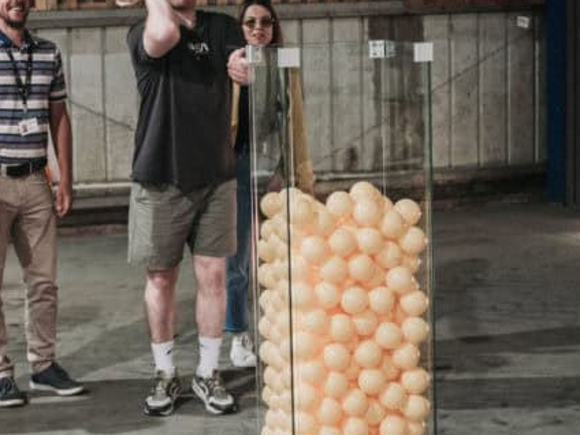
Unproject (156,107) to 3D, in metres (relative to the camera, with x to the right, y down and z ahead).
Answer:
(-0.54, -0.45, 6.22)

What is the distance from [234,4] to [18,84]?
18.8 ft

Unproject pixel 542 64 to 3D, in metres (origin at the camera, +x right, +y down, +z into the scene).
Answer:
(2.12, -1.29, 13.17)

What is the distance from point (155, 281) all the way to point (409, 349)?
8.41 ft

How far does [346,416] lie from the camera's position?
4013 millimetres

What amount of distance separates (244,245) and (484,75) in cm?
606

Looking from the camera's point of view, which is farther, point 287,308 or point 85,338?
point 85,338

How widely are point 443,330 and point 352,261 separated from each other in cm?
418

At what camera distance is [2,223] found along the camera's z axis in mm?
6581

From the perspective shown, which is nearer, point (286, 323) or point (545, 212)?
point (286, 323)

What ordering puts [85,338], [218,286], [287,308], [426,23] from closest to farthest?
[287,308], [218,286], [85,338], [426,23]

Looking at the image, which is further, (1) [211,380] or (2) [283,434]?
(1) [211,380]

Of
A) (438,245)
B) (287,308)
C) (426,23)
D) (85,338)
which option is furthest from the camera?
(426,23)

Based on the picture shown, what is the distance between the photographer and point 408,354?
402 cm

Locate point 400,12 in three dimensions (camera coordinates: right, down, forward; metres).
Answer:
(0.89, -1.67, 12.58)

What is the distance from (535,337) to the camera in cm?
791

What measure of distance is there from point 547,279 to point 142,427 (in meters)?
3.87

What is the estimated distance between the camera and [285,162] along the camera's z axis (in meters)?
4.05

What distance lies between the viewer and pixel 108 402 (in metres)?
6.72

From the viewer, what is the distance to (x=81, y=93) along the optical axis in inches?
463

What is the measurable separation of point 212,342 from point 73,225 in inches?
216

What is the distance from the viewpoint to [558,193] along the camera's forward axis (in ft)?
42.0

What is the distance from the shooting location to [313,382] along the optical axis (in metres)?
4.00
